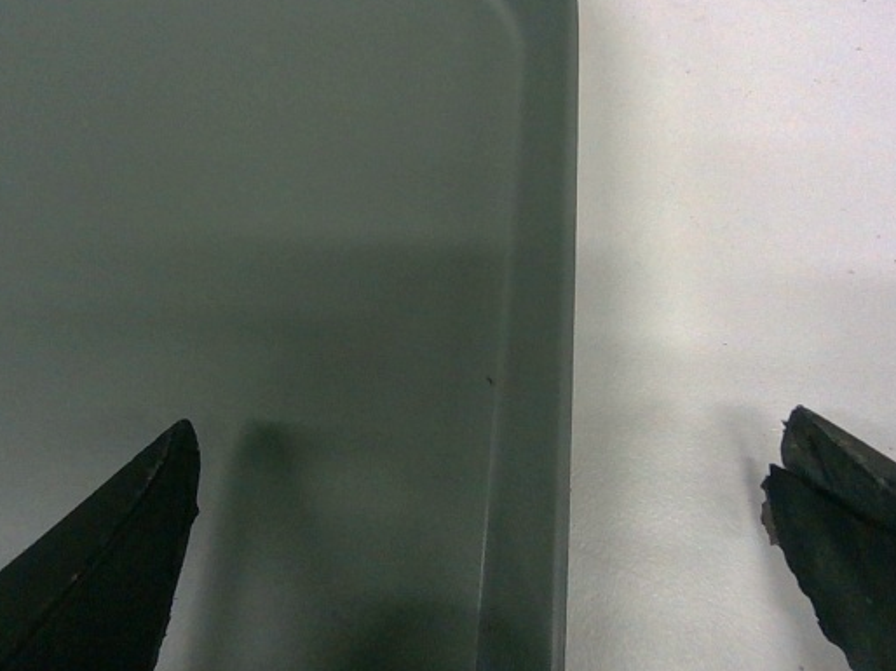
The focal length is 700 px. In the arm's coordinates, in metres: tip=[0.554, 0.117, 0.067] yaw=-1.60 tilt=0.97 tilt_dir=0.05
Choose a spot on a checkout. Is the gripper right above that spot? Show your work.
Checkout: pixel (755, 112)
Where the gripper would land: (482, 448)
Offset right in the image ≈ 0.054 m
Offset up in the image ≈ 0.066 m
Image right, in the arm's axes = (cos(yaw), sin(yaw)) = (cos(-1.60), sin(-1.60)) = (-0.029, -1.000)
Image up, in the arm's axes = (-sin(yaw), cos(yaw)) = (1.000, -0.029)
Move = offset right · image right + offset up · image up = 0.054 · (-0.029, -1.000) + 0.066 · (1.000, -0.029) = (0.064, -0.056) m
Target = tip + move = (0.554, 0.117) + (0.064, -0.056) = (0.618, 0.061) m
Distance to move = √(0.064² + (-0.056)²) = 0.085 m
Lined up (within 0.02 m)? 0.085 ≥ 0.02, so no
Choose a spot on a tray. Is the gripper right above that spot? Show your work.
Tray: pixel (196, 162)
Where the gripper would land: (482, 448)
Offset right in the image ≈ -0.053 m
Offset up in the image ≈ 0.053 m
Image right, in the arm's axes = (cos(yaw), sin(yaw)) = (cos(-1.60), sin(-1.60)) = (-0.029, -1.000)
Image up, in the arm's axes = (-sin(yaw), cos(yaw)) = (1.000, -0.029)
Move = offset right · image right + offset up · image up = -0.053 · (-0.029, -1.000) + 0.053 · (1.000, -0.029) = (0.055, 0.051) m
Target = tip + move = (0.554, 0.117) + (0.055, 0.051) = (0.609, 0.168) m
Distance to move = √(0.055² + 0.051²) = 0.075 m
Lined up (within 0.02 m)? 0.075 ≥ 0.02, so no
